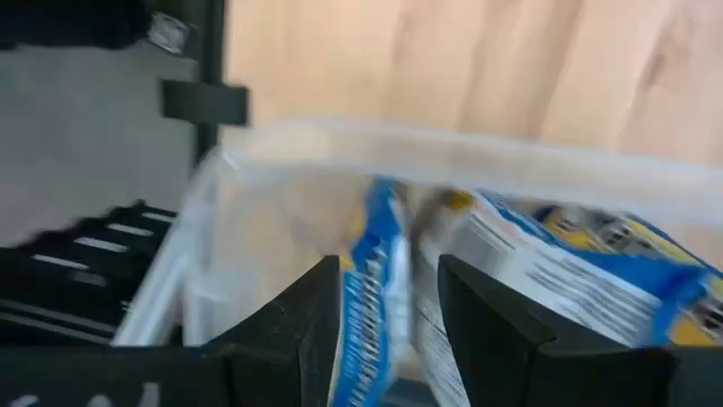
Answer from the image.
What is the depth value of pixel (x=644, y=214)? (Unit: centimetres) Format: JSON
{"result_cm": 21.0}

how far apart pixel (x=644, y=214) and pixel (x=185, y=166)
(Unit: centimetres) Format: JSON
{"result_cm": 28.6}

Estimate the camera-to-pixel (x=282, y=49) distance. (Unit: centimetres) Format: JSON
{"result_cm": 21.5}

